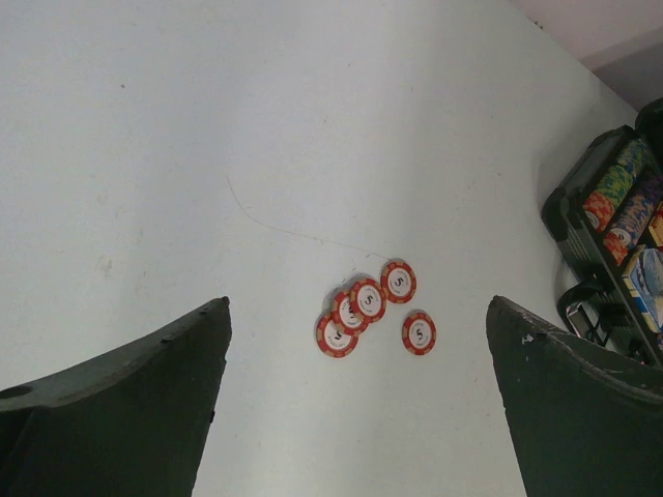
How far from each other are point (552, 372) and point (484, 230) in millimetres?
407

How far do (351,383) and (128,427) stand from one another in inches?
11.99

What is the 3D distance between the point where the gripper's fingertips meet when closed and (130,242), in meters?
0.216

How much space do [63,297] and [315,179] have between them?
20.2 centimetres

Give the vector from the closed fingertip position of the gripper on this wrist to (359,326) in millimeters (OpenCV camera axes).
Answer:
(16, 47, 231)

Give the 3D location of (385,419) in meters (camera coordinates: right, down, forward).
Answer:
(0.048, 0.150, 0.386)

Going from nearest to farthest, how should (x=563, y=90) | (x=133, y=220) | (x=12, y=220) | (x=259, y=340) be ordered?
(x=12, y=220) < (x=133, y=220) < (x=259, y=340) < (x=563, y=90)

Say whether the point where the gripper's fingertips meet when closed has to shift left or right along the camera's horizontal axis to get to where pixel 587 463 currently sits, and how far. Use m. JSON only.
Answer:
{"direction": "right", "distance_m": 0.039}

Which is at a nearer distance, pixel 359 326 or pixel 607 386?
pixel 607 386

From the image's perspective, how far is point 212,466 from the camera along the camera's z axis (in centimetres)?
31.3

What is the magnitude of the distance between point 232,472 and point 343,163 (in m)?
0.262

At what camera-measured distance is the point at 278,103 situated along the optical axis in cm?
37.8

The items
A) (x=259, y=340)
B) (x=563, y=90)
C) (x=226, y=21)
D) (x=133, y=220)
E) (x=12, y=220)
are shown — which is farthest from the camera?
(x=563, y=90)

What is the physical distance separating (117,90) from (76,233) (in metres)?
0.104

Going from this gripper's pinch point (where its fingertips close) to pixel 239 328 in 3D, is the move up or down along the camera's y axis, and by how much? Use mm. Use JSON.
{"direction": "down", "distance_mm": 40}

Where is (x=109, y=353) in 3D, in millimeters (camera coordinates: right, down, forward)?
(-47, 22, 97)

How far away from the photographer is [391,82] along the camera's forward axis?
0.443 meters

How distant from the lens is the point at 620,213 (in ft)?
1.712

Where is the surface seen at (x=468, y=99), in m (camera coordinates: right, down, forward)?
(0.157, -0.169, 0.496)

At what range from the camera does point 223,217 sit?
34.1 cm

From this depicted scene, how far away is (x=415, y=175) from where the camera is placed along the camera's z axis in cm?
44.2

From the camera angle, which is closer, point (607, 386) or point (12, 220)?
point (607, 386)

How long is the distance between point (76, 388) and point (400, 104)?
1.377ft

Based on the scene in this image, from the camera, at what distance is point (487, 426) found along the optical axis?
0.444 m

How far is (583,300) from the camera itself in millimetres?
507

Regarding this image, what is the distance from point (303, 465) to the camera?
0.344 metres

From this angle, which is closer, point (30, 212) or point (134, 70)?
point (30, 212)
